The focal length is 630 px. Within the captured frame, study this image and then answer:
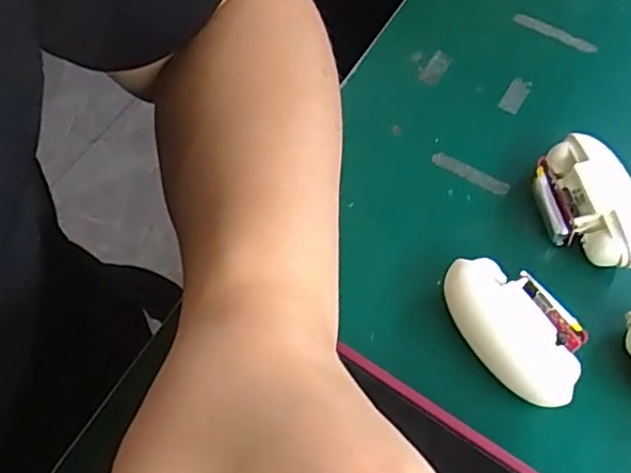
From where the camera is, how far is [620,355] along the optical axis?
0.836 feet

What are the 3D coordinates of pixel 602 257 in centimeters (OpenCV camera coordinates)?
(12.2, 0.9, 26.3)

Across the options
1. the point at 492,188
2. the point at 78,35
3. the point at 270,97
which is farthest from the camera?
the point at 492,188

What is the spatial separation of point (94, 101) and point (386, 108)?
1.049 meters

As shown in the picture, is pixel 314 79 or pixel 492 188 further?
pixel 492 188

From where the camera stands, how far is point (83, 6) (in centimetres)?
25.8

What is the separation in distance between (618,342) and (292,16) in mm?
198

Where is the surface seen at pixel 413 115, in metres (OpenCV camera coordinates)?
(0.050, -0.061, 0.318)

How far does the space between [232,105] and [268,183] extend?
0.159 feet

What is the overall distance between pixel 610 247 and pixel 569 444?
83 mm

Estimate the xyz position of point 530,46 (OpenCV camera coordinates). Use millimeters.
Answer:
(118, -104, 339)

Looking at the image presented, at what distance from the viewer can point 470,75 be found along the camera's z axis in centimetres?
33.0

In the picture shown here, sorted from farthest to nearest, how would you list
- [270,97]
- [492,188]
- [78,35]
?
[492,188]
[78,35]
[270,97]

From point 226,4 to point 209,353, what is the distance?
176 millimetres

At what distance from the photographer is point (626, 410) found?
9.76 inches

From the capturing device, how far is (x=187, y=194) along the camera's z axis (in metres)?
0.233

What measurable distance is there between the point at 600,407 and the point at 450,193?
113 millimetres

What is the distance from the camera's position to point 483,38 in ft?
1.115

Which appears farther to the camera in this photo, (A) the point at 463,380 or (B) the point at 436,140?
(B) the point at 436,140

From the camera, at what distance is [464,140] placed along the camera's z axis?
0.311 meters

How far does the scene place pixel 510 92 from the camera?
1.064 ft

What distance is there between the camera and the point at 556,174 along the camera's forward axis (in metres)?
0.282

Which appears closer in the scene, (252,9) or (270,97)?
(270,97)
